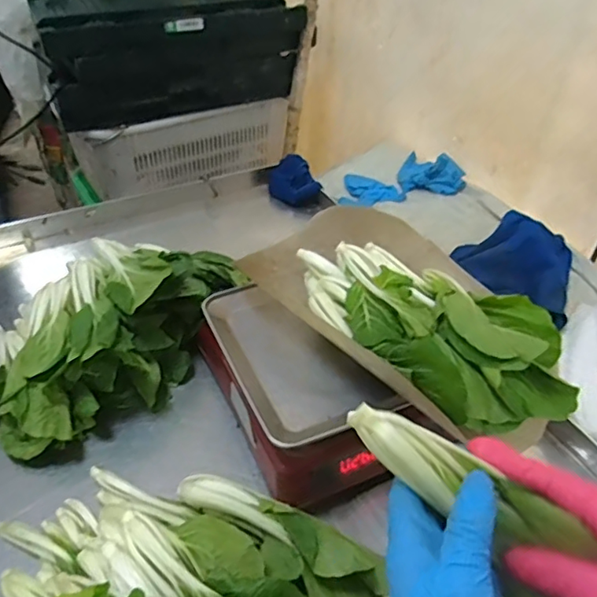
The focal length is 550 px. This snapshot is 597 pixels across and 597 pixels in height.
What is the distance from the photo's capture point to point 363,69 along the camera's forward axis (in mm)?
1315

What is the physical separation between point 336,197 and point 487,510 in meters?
0.955

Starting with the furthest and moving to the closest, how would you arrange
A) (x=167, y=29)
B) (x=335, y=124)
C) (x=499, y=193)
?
(x=335, y=124) → (x=167, y=29) → (x=499, y=193)

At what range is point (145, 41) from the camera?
121.2 cm

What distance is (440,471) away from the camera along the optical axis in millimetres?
310

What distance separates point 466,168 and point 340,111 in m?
0.478

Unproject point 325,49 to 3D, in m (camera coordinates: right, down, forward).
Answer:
(0.068, -0.638, 1.433)

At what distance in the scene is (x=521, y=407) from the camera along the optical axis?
0.503 meters

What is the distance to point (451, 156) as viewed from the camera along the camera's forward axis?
1.109m

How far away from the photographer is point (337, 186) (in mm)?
1193

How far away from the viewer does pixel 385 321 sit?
22.05 inches

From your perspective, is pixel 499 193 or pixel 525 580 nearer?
pixel 525 580

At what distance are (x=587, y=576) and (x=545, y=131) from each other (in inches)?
31.15

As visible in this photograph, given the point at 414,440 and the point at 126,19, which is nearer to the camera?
the point at 414,440

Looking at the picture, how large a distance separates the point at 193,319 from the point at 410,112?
2.470ft

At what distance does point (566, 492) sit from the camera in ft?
0.995

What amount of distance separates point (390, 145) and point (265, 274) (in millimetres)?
706

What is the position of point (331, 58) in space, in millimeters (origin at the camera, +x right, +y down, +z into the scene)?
(84, -612, 1425)

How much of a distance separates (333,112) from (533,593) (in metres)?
1.330

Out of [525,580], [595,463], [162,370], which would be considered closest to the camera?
[525,580]

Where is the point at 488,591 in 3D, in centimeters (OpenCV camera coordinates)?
(8.7, 13.4, 25.0)

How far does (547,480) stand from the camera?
31.1cm

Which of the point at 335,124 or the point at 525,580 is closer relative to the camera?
the point at 525,580
